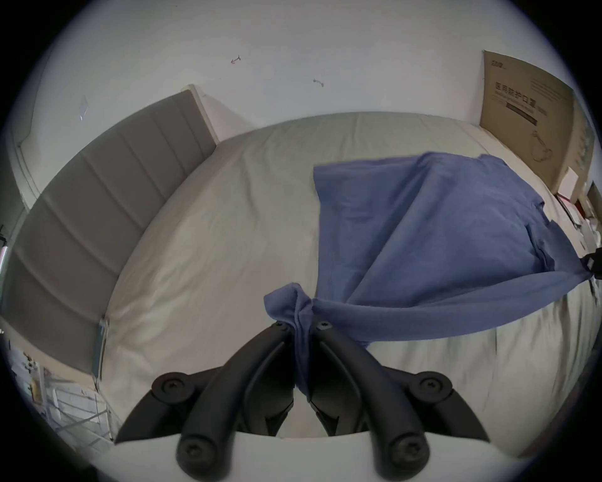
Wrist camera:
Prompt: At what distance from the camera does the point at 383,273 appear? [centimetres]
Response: 17.7

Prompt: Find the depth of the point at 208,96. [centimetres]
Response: 62.3

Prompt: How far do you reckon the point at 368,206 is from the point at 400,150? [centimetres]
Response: 25.6

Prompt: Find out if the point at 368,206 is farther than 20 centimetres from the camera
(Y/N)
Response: Y.

